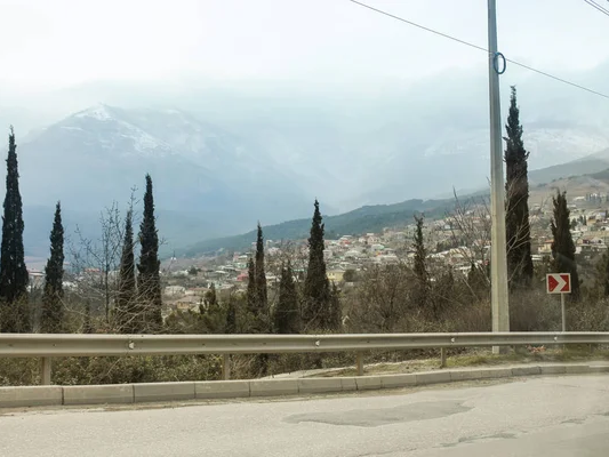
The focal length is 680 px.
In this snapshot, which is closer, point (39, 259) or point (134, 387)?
point (134, 387)

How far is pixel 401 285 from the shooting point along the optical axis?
3577 cm

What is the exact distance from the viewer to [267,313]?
45841 millimetres

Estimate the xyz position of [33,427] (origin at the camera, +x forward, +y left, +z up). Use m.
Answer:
(7.52, 3.00, -2.21)

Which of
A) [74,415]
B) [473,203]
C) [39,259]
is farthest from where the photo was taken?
[39,259]

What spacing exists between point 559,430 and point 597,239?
49853mm

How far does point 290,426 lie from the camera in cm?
833

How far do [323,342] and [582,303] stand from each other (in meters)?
19.1

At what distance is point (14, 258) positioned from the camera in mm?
56310

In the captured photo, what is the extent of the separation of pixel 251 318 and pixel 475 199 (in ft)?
50.3

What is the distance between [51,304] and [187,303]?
23.7 meters

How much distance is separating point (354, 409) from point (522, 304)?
615 inches

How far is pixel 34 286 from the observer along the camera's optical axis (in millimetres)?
45188

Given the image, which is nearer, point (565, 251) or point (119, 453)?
point (119, 453)

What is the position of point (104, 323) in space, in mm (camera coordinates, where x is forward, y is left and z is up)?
(16845, 4959, -2367)

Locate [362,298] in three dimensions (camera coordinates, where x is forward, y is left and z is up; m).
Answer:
(35.27, -3.01, -3.63)

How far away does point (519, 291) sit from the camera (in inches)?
1085

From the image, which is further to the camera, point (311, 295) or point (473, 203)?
point (311, 295)

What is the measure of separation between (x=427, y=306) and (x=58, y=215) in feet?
143

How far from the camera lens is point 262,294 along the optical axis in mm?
50800

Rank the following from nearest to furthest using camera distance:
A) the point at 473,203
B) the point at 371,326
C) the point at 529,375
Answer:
1. the point at 529,375
2. the point at 371,326
3. the point at 473,203

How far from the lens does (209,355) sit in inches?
585

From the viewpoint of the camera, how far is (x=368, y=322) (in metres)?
31.9
